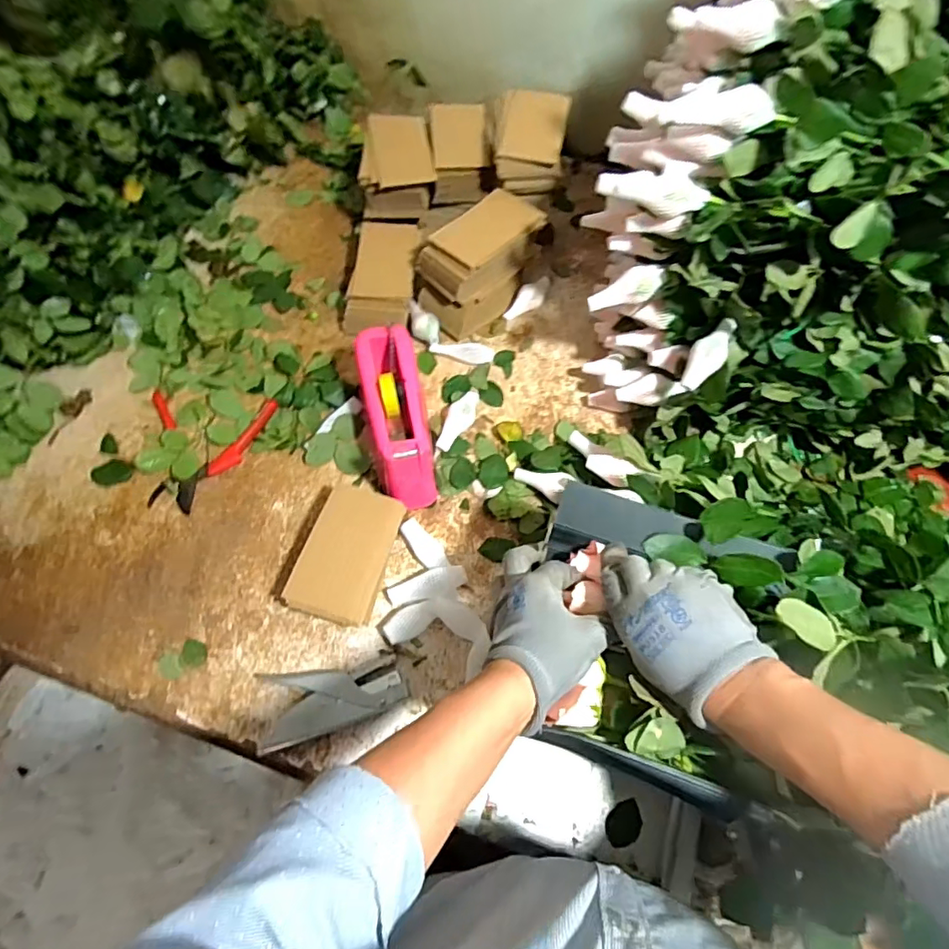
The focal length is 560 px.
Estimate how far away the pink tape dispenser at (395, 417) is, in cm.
67.2
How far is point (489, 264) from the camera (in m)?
0.725
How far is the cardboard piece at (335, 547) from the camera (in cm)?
60.1
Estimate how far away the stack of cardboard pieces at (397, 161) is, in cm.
83.6
